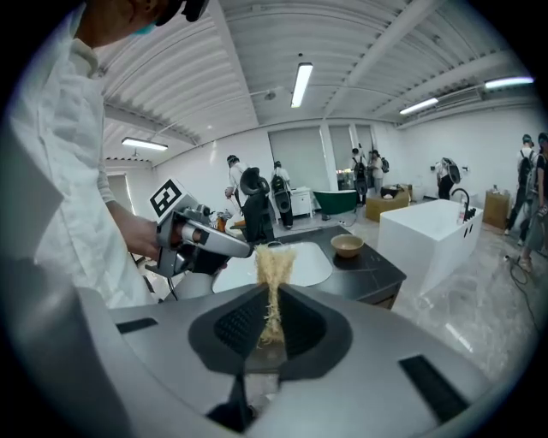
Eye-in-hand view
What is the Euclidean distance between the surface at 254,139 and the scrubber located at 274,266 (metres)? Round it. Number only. 3.9
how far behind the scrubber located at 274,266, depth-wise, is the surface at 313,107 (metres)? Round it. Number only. 2.5
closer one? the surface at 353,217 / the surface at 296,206 surface at 353,217
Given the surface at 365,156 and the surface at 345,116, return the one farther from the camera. surface at 365,156
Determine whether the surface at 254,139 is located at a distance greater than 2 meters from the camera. Yes
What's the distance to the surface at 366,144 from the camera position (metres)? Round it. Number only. 3.2
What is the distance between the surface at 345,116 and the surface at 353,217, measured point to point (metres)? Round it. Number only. 2.9
